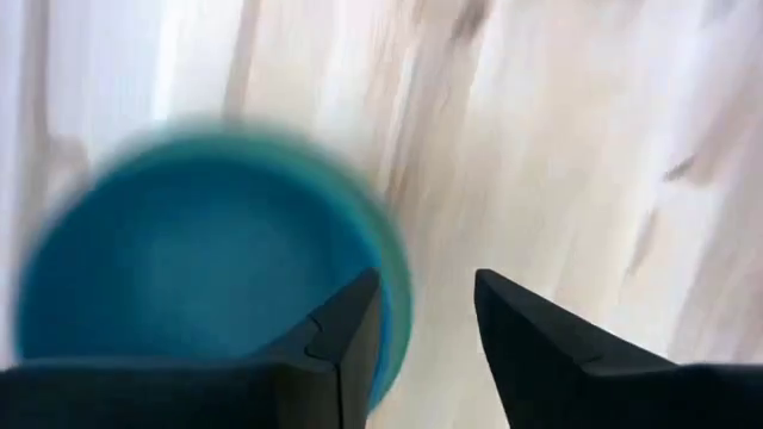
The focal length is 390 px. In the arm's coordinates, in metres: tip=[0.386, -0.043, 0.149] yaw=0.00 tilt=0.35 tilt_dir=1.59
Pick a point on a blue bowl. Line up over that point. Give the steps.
Blue bowl: at (221, 231)
Where the gripper would land: (401, 246)
Error right in the picture ≈ -0.111 m
Error up in the picture ≈ 0.012 m
Picture right, in the arm's axes = (cos(yaw), sin(yaw)) = (cos(0.00), sin(0.00)) = (1.000, 0.000)
Picture up, in the arm's axes = (-sin(yaw), cos(yaw)) = (0.000, 1.000)
Move = error right × picture right + error up × picture up = -0.111 × (1.000, 0.000) + 0.012 × (0.000, 1.000) = (-0.111, 0.012) m
Goal = tip + move = (0.386, -0.043) + (-0.111, 0.012) = (0.275, -0.031) m
Distance to move = √((-0.111)² + 0.012²) = 0.112 m
Already lined up (within 0.02 m)? 0.112 ≥ 0.02, so no
